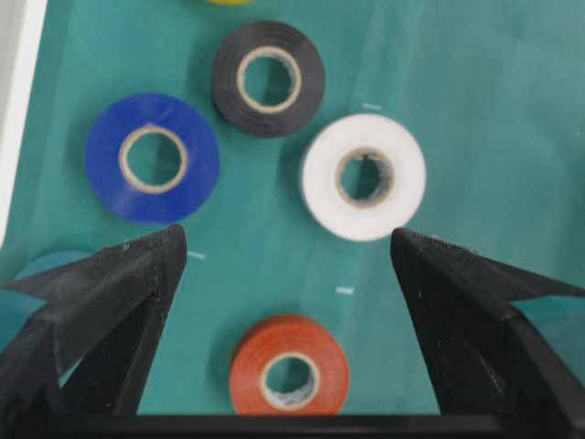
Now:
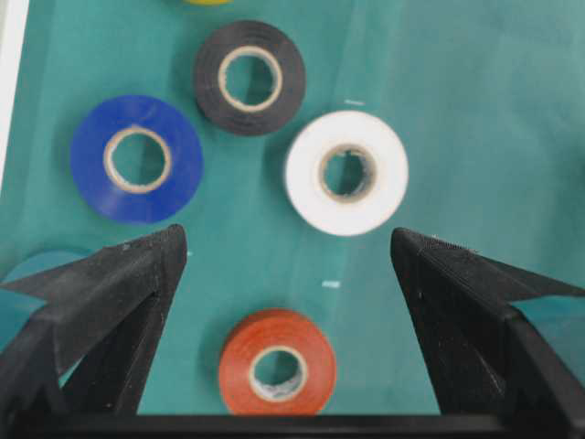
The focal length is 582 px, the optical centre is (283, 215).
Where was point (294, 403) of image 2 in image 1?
[306, 411]
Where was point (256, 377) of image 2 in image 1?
[267, 384]
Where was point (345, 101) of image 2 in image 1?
[362, 104]
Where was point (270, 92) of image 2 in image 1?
[287, 94]
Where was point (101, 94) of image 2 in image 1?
[117, 93]
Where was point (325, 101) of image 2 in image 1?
[343, 104]
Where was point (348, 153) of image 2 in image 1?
[366, 157]
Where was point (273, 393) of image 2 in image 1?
[284, 401]
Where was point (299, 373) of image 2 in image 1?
[311, 381]
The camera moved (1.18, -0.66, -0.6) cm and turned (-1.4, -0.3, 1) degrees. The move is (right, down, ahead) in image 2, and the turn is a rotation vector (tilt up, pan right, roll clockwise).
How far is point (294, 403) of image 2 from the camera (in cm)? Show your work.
Match in image 1: (306, 411)
Lens distortion: small
Corrected for the turn = (306, 411) rotated by (1.4, 0.3, -1) degrees = (312, 395)
Parallax in x = 312 − 294 = 18 px
Pixels from centre = 312 − 283 = 29 px
Depth = (focal length × move right − pixels from centre × move ahead) ÷ parallax = (582 × 1.18 − 29 × (-0.6)) ÷ 18 = (686.76 − (-17.4)) ÷ 18 = 704.16 ÷ 18 = 39.1 cm
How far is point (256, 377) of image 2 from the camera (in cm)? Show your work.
Match in image 1: (267, 384)
Lens distortion: small
Corrected for the turn = (267, 384) rotated by (1.4, 0.3, -1) degrees = (273, 369)
Parallax in x = 273 − 256 = 17 px
Pixels from centre = 273 − 283 = -10 px
Depth = (focal length × move right − pixels from centre × move ahead) ÷ parallax = (582 × 1.18 − (-10) × (-0.6)) ÷ 17 = (686.76 − 6) ÷ 17 = 680.76 ÷ 17 = 40.0 cm
